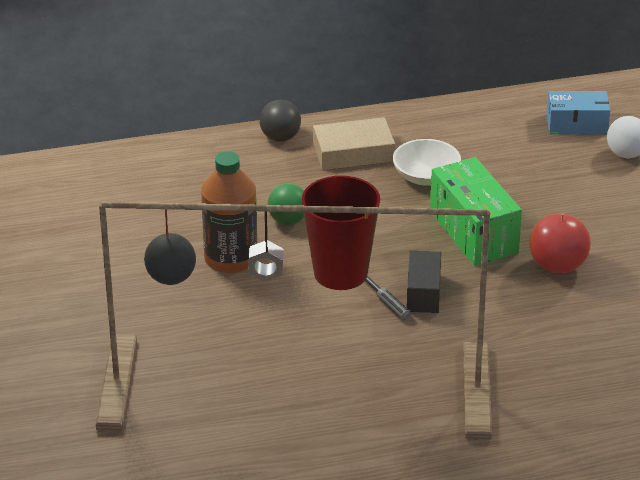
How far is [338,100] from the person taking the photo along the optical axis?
4.564 meters

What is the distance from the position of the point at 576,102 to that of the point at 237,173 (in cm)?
54.5

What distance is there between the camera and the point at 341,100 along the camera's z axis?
456.4cm

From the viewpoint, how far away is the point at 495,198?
2656 millimetres

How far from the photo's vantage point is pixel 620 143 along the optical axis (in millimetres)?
2810

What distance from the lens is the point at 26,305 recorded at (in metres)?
2.602

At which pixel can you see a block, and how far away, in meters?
(424, 281), 2.576 meters

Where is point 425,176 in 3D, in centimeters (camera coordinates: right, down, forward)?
(14.0, -8.4, 280.6)

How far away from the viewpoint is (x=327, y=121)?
2915 mm

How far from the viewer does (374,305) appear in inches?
102.35

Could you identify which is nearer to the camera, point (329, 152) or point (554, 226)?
point (554, 226)

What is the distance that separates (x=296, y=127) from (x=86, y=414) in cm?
59.0

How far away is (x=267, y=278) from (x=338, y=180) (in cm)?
13.6

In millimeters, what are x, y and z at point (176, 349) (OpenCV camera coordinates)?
(-172, 131, 2536)

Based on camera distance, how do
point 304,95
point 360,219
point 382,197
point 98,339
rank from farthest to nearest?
1. point 304,95
2. point 382,197
3. point 98,339
4. point 360,219

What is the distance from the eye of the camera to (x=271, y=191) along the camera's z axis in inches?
109.73

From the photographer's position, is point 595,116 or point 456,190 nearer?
point 456,190

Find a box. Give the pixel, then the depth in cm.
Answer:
(578, 112), 286.6 cm

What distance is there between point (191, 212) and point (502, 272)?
41.6 cm
